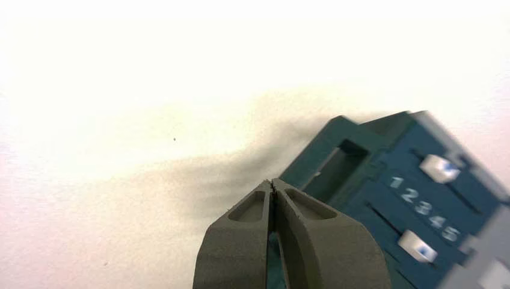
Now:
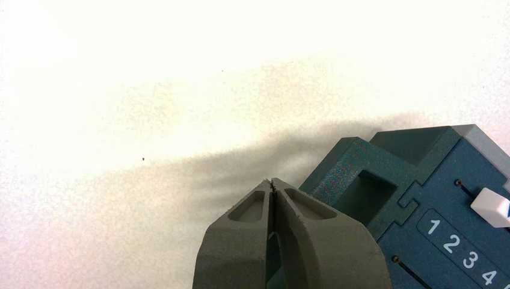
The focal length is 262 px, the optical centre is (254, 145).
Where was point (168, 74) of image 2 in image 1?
[197, 74]
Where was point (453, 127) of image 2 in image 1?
[408, 114]
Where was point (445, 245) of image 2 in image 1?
[404, 196]
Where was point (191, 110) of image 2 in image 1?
[214, 102]
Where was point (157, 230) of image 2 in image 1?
[183, 197]
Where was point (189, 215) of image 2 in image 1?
[209, 186]
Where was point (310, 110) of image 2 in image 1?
[307, 106]
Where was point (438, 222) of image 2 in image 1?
[398, 178]
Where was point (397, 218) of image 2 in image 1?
[369, 175]
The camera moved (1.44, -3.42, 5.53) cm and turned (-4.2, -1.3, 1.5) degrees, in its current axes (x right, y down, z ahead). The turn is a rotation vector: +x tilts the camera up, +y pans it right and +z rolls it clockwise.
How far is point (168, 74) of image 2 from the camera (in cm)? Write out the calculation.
Same point in image 1: (197, 74)
Lens distortion: small
Without the rotation = (197, 74) rotated by (4.2, 1.3, -1.5) degrees = (200, 55)
Shift in x = 200 − 168 = 32 px
Pixels from centre = 200 − 254 = -54 px
Depth = (focal length × move right − pixels from centre × move ahead) ÷ shift = (262 × 1.44 − (-54) × 5.53) ÷ 32 = (377.28 − (-298.62)) ÷ 32 = 675.9 ÷ 32 = 21.1 cm
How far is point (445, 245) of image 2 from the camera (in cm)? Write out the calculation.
Same point in image 1: (404, 196)
Lens distortion: small
Without the rotation = (404, 196) rotated by (4.2, 1.3, -1.5) degrees = (411, 173)
Shift in y = 173 − 245 = -72 px
Pixels from centre = 173 − 145 = 28 px
Depth = (focal length × move down − pixels from centre × move ahead) ÷ shift = (262 × (-3.42) − 28 × 5.53) ÷ (-72) = (-896.04 − 154.84) ÷ (-72) = -1050.88 ÷ (-72) = 14.6 cm
